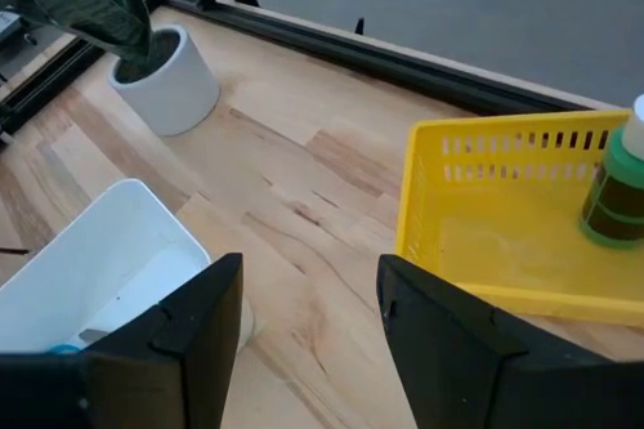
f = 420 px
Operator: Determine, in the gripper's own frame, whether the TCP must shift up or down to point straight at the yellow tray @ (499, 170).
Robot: down
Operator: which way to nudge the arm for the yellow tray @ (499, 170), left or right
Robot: right
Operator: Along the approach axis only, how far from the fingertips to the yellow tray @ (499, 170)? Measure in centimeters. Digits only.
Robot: 17.2
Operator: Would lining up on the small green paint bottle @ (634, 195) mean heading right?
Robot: Yes
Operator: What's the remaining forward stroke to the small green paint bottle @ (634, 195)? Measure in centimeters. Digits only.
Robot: 9.2
